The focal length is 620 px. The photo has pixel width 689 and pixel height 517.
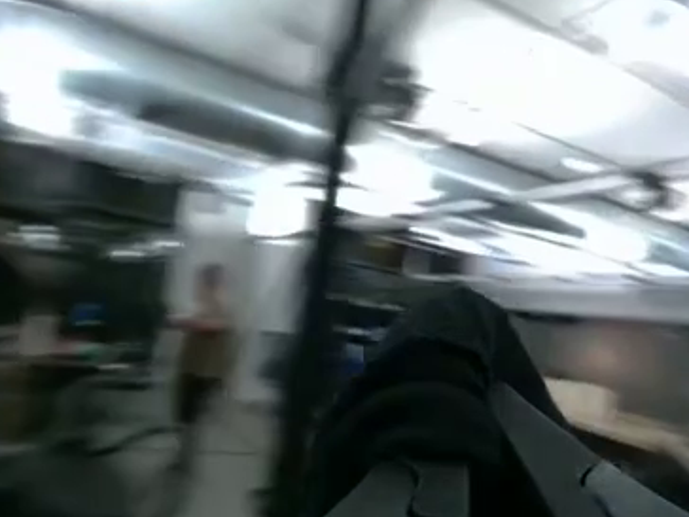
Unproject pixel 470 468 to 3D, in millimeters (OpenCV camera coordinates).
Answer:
(15, 26, 72)

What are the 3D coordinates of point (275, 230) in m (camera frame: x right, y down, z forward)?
(-0.529, -0.217, 4.979)

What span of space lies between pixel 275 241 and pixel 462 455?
16.157 feet

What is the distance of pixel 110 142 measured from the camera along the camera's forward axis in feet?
15.29

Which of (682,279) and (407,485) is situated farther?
(682,279)

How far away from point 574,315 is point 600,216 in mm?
851

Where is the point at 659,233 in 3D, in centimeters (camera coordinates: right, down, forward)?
(260.1, -20.7, 481.0)

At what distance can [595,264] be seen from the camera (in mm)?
4897

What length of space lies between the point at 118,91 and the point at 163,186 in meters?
0.75

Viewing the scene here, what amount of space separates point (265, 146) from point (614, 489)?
477.2 cm

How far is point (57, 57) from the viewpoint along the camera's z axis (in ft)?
13.84

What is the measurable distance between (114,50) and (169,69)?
1.136 feet

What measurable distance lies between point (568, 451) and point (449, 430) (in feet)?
0.05

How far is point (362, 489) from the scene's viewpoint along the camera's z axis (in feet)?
0.21

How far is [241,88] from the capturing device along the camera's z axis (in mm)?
4487

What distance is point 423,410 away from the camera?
87 mm

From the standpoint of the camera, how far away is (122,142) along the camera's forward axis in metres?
4.69

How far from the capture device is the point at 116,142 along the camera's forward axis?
4.68 metres

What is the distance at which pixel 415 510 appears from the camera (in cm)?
6.1
